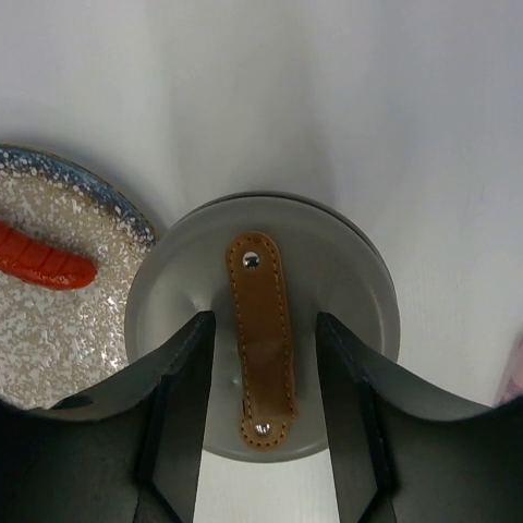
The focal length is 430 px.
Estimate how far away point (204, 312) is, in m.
0.140
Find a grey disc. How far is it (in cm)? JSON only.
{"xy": [336, 272], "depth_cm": 15.5}
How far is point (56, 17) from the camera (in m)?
0.284
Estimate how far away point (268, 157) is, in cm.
30.0
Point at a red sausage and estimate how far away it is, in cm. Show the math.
Pixel: (50, 267)
Edge pixels: (15, 276), (32, 239)
Size in the image = √((32 − 15)² + (276 − 239)²) = 41 px
Actual size ≈ 2.7 cm
Depth = focal length × actual size / size in the image = 430 × 2.7 / 41 = 28.3 cm
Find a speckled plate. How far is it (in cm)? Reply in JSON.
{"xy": [40, 343], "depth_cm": 32.2}
